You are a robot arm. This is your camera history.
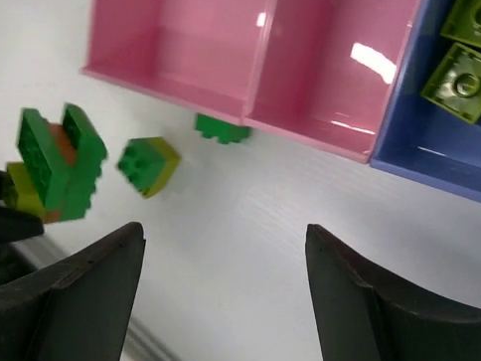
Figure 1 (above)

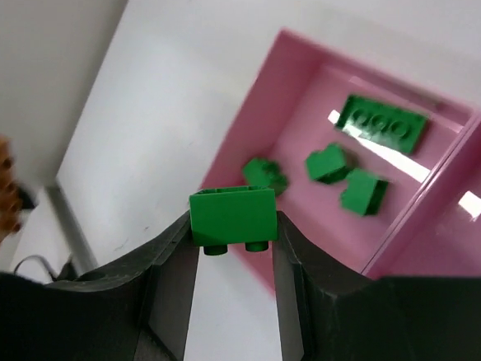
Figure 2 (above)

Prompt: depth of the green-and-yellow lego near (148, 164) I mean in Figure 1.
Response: 321 mm.

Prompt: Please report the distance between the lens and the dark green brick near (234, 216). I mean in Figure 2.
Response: 121 mm.

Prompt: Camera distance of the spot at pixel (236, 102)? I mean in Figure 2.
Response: 364 mm.

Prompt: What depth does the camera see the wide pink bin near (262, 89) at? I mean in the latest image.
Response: 271 mm.

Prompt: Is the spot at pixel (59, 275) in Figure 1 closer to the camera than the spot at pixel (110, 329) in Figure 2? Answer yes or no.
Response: No.

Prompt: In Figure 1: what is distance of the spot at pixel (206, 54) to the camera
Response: 316 mm.

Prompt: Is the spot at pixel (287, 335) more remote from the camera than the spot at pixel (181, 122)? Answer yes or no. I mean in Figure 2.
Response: No.

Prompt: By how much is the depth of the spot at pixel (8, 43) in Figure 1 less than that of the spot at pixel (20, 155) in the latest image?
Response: 133 mm.

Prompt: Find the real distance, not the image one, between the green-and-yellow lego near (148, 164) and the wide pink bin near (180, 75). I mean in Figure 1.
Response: 82 mm.

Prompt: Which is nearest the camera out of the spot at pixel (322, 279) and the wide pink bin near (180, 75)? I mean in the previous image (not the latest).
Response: The spot at pixel (322, 279).

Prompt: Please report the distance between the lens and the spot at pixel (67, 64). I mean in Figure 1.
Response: 417 mm.

